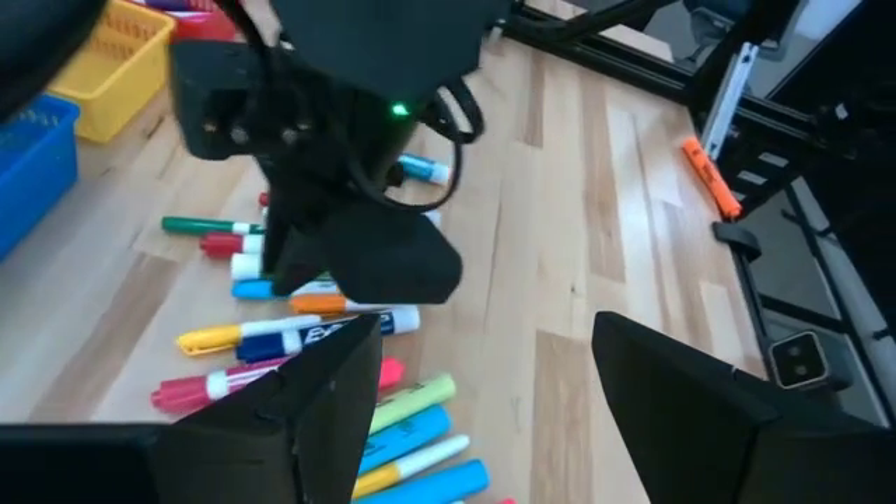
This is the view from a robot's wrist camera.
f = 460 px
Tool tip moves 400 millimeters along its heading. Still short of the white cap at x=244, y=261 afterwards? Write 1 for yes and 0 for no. 0
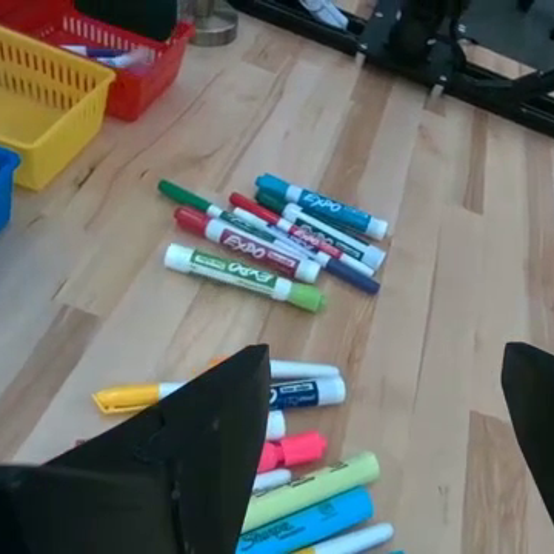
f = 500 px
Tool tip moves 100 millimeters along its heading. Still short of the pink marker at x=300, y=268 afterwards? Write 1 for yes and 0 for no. 1
